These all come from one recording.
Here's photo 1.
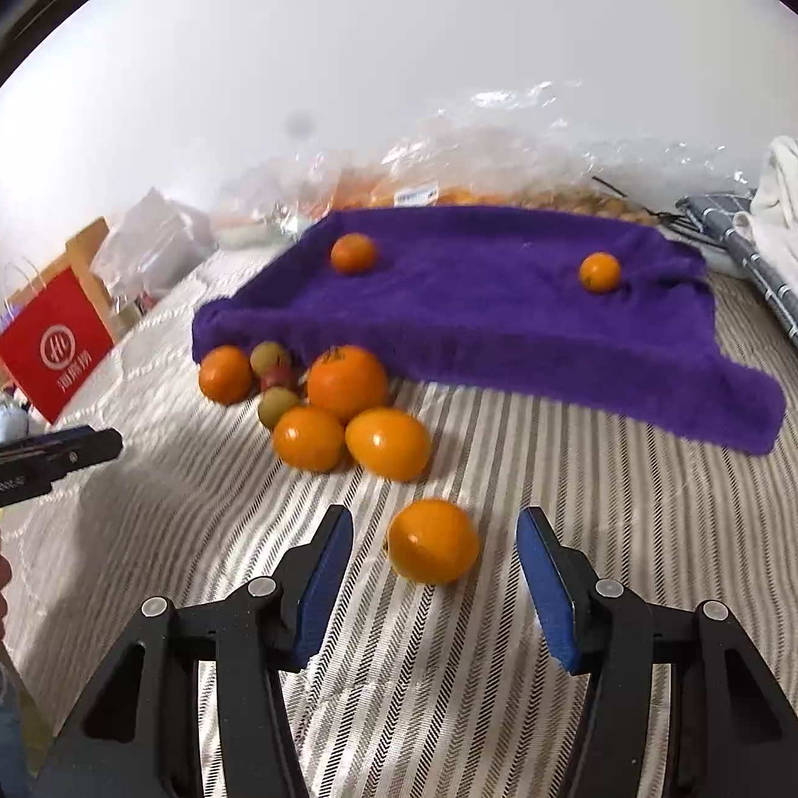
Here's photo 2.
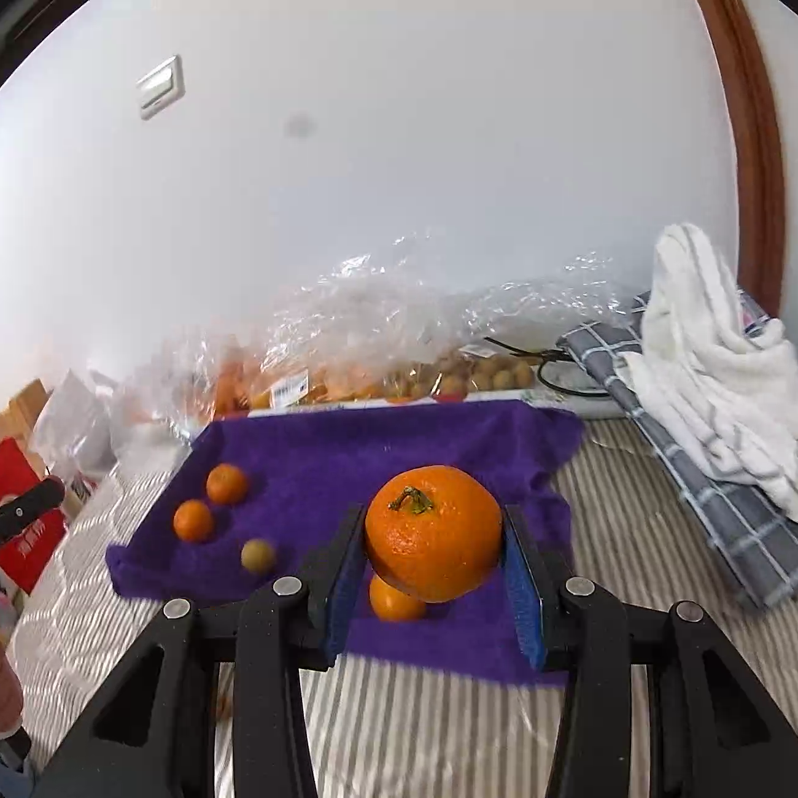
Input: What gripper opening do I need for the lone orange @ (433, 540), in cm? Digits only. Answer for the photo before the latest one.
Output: 3.4
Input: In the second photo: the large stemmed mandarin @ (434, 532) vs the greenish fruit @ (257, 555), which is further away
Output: greenish fruit
